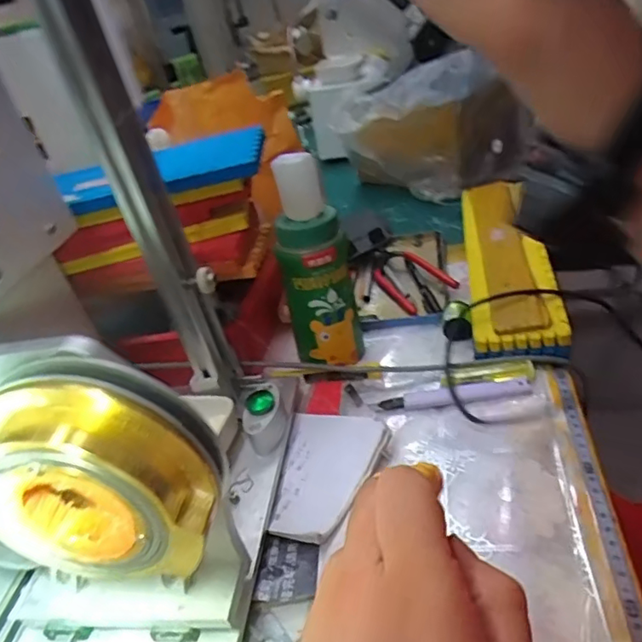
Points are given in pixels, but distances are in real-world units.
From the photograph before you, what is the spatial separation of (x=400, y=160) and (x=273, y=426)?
48.5cm

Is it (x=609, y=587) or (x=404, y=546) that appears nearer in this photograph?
(x=404, y=546)

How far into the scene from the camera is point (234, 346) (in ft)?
1.671

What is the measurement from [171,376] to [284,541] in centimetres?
20.1

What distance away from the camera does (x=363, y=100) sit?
81.2 centimetres

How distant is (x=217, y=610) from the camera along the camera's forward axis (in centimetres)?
31.0

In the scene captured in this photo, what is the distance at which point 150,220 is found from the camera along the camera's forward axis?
389mm

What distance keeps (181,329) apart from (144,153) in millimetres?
135

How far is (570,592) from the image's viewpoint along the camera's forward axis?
317 mm

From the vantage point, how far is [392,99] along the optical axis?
0.748m

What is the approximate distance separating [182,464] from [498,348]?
324mm

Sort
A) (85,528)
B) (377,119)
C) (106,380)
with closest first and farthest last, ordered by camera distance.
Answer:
(106,380) → (85,528) → (377,119)

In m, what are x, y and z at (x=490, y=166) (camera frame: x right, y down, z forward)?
(0.231, -0.211, 0.757)

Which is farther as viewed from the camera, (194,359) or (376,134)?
(376,134)

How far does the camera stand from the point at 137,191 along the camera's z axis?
376mm

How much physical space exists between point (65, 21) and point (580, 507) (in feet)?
1.420

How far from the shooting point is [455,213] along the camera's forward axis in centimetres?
74.7

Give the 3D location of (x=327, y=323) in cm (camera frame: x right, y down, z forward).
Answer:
(0.6, 0.3, 50.5)

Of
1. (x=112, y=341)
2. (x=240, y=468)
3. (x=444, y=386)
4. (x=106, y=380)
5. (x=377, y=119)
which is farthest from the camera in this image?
(x=377, y=119)

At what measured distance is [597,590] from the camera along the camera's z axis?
1.037ft

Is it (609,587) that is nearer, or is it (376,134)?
(609,587)

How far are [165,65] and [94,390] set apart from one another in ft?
4.933

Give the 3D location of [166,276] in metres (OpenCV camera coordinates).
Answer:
(-0.115, -0.033, 0.413)
